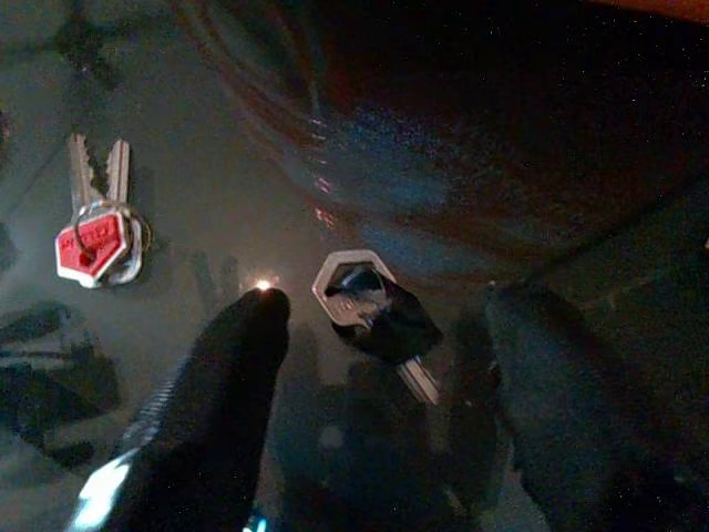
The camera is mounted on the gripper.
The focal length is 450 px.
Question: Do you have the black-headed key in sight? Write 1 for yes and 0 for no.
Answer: 1

